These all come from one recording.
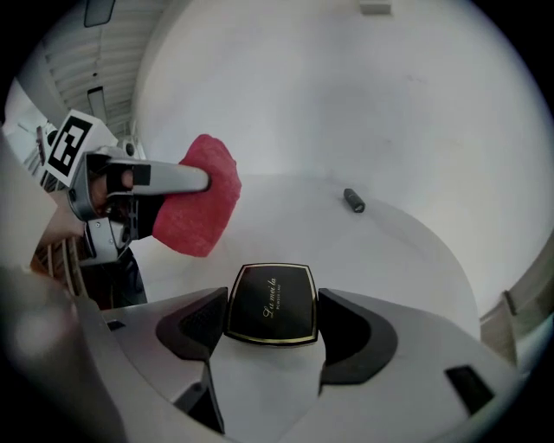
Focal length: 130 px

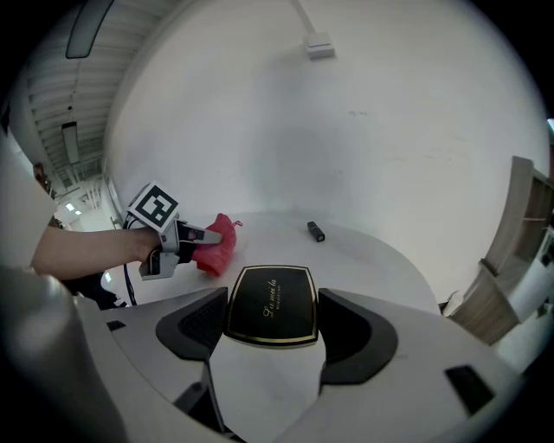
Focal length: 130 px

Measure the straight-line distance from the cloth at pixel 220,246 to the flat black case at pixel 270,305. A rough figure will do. 9 in
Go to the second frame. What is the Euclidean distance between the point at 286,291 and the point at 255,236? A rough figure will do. 11 in
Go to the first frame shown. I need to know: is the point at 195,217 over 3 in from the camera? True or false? true
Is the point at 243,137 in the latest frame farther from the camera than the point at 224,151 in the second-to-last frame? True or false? true
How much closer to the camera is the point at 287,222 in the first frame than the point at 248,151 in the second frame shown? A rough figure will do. 9 in
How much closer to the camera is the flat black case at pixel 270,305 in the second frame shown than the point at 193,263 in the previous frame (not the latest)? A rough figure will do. 3 in
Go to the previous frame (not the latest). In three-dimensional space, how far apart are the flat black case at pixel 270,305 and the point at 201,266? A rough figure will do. 5 in
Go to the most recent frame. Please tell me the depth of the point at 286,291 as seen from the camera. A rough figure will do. 4 in
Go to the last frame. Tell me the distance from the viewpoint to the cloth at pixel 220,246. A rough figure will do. 11 in
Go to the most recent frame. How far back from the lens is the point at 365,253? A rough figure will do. 9 in
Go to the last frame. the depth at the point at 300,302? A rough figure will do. 4 in
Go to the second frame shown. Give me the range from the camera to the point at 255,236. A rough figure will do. 15 in
